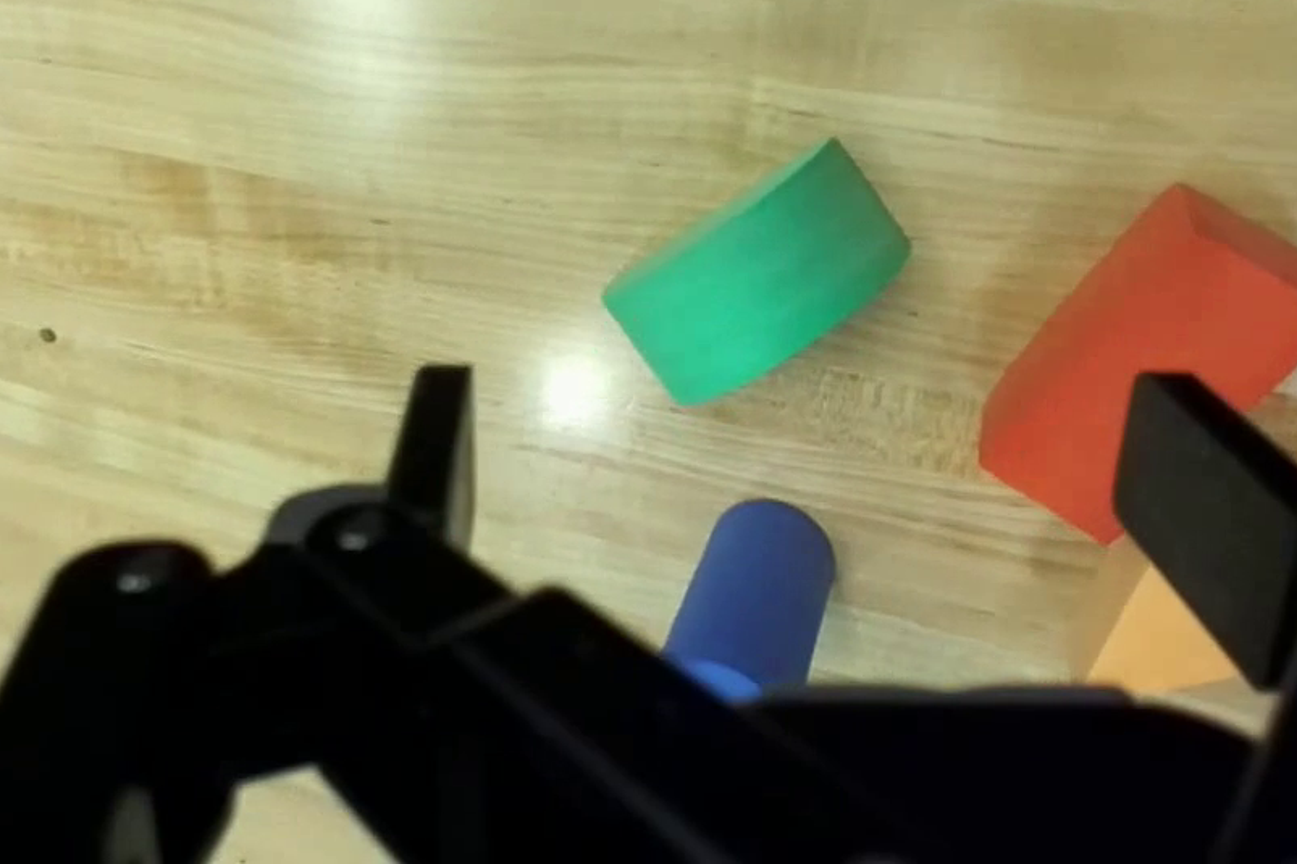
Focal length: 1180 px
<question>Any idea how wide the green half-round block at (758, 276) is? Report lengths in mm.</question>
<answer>40mm</answer>
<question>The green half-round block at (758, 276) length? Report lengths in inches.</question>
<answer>3.0in</answer>
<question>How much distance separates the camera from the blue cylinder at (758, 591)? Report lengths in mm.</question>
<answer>318mm</answer>
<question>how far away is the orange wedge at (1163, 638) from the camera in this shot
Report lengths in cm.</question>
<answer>28.5cm</answer>
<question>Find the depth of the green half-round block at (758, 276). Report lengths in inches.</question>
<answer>11.4in</answer>
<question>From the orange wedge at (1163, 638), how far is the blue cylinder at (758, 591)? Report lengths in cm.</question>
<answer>9.8cm</answer>
